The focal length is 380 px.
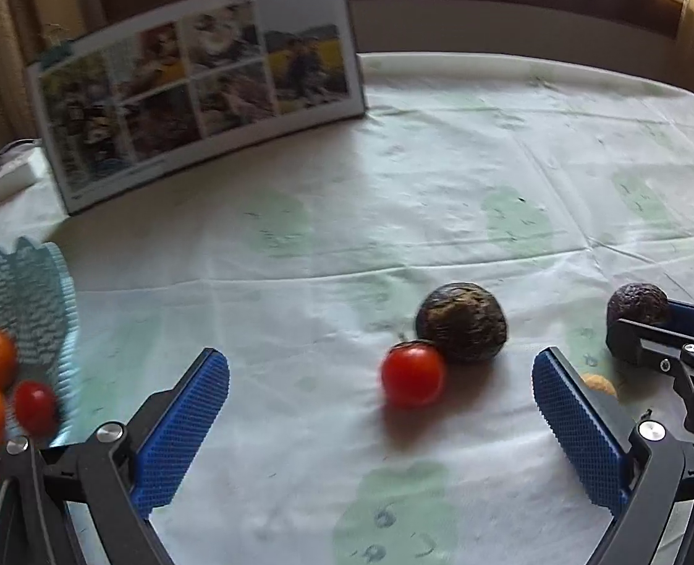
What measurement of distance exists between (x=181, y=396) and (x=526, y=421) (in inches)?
5.27

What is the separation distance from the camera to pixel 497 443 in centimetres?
13.9

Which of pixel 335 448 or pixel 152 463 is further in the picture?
pixel 335 448

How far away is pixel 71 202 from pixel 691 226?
1.680ft

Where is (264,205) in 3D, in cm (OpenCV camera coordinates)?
(-5.6, -5.1, 24.9)

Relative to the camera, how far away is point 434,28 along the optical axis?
56.8 centimetres

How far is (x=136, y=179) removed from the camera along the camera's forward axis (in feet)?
0.914

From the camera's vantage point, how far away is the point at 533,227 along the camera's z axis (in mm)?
216

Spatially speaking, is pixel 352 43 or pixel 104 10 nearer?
pixel 352 43

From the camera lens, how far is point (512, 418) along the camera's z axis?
0.475ft

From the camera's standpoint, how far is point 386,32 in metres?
0.577

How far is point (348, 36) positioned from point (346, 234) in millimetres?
194

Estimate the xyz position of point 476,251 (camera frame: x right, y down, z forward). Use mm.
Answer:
(74, -17, 208)

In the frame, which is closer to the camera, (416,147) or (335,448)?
(335,448)

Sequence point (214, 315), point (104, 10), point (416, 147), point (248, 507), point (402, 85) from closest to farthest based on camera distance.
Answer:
point (248, 507) → point (214, 315) → point (416, 147) → point (402, 85) → point (104, 10)

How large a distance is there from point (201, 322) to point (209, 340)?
0.044 feet

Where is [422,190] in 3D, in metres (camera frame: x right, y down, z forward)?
(0.050, -0.061, 0.245)

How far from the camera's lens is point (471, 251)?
0.208m

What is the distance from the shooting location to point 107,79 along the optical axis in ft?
0.756

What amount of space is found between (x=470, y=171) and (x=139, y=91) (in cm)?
27.0

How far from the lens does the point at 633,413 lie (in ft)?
0.435

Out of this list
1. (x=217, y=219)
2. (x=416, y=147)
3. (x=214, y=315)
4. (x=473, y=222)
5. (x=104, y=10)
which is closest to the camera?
(x=214, y=315)

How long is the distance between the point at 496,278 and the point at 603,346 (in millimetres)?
70
